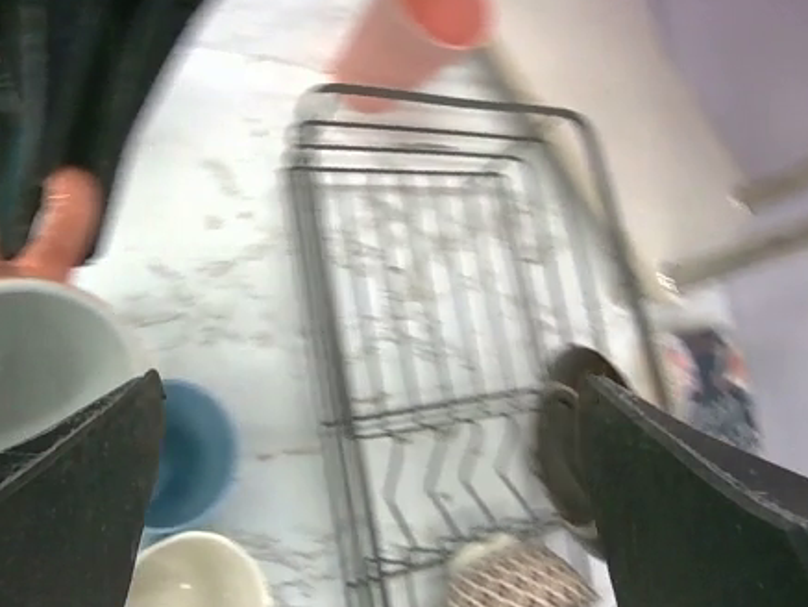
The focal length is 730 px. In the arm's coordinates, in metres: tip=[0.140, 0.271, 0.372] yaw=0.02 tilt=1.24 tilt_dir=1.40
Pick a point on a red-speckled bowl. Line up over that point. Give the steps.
Red-speckled bowl: at (511, 596)
Spot straight below the gripper: (104, 492)
Offset right in the picture ≈ 0.224 m
Offset up in the picture ≈ -0.062 m
Picture right, in the arm's axes = (cos(yaw), sin(yaw)) = (cos(0.02), sin(0.02)) = (1.000, 0.020)
Picture up, in the arm's axes = (-sin(yaw), cos(yaw)) = (-0.020, 1.000)
Move = offset right · picture right + offset up · picture up = 0.224 · (1.000, 0.020) + (-0.062) · (-0.020, 1.000) = (0.225, -0.058) m
Target = tip + move = (0.140, 0.271) + (0.225, -0.058) = (0.365, 0.213) m
Length of the move = √(0.225² + (-0.058)²) = 0.232 m
Already lined up (within 0.02 m)? 0.232 ≥ 0.02, so no
